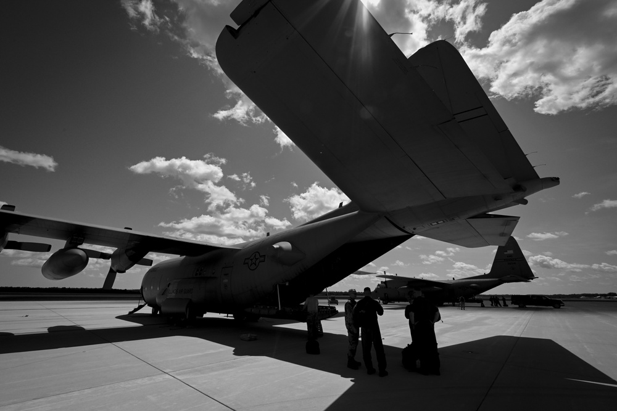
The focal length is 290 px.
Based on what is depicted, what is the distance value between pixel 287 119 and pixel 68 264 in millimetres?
8929

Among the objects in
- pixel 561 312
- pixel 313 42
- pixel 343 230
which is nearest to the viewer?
pixel 313 42

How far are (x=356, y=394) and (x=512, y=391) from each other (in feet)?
7.25

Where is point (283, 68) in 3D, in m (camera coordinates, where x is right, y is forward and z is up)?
(-0.32, 3.75, 1.78)

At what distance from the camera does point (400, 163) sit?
462 cm

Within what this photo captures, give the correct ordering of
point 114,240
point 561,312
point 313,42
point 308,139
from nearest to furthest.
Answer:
point 313,42 < point 308,139 < point 114,240 < point 561,312

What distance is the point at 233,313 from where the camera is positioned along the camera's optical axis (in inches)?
431

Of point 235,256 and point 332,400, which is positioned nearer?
point 332,400

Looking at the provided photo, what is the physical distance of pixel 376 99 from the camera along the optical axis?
3.77 meters

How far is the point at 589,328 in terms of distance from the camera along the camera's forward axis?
1180 centimetres

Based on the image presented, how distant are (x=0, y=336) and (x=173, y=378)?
7866mm

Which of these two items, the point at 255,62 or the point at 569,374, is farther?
the point at 569,374

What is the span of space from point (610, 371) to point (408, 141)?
5713 mm

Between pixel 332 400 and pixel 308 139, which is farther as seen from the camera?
pixel 308 139

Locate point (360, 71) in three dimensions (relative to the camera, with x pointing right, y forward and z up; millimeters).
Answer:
(637, 3535, 1635)

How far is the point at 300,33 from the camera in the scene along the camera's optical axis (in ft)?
11.4

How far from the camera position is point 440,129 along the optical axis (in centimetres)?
387

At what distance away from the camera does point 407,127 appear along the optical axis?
13.0 ft

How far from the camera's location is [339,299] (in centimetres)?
5838

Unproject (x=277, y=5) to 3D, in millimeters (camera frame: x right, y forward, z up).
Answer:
(-350, 3320, 2293)

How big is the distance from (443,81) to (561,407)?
461 cm

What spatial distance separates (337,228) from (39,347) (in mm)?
7488

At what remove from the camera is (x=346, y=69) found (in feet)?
11.7
